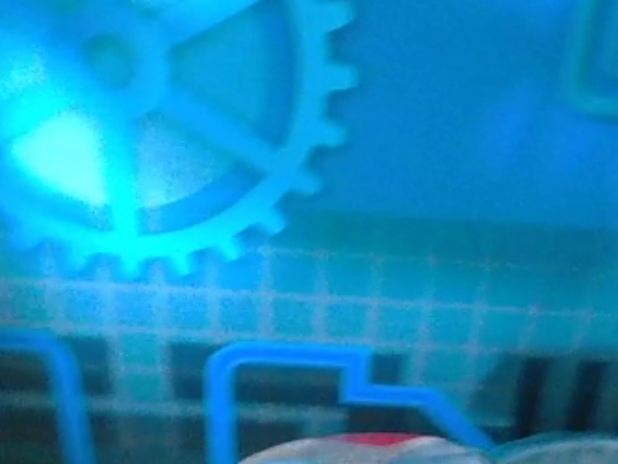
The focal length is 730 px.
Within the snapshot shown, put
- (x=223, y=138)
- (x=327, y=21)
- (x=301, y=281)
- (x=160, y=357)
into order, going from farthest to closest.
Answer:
(x=160, y=357), (x=301, y=281), (x=223, y=138), (x=327, y=21)

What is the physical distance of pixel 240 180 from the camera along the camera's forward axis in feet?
1.564

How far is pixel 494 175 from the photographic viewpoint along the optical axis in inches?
18.21

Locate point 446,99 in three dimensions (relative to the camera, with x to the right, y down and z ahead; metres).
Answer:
(0.084, -0.080, 0.445)

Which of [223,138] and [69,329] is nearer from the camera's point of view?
[223,138]

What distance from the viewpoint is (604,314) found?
49.8 cm

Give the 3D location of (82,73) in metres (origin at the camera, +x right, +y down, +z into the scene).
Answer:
(-0.134, -0.094, 0.454)

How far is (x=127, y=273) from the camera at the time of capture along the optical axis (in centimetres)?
51.1

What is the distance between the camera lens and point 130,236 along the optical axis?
49.9cm

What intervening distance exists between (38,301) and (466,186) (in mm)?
308

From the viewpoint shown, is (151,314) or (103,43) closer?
(103,43)

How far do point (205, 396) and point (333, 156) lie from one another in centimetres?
21.4

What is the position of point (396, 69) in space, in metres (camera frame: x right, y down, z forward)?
(0.052, -0.095, 0.440)

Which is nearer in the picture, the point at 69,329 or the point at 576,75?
the point at 576,75

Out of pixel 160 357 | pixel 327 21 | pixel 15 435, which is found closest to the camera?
pixel 327 21

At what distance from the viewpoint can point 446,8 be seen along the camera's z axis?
16.63 inches

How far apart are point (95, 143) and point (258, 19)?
130mm

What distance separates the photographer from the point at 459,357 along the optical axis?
522mm

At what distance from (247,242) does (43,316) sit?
0.531 ft

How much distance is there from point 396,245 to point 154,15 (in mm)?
204

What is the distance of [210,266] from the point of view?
50.5cm

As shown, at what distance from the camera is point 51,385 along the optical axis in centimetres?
55.5

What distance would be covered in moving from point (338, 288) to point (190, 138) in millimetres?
141
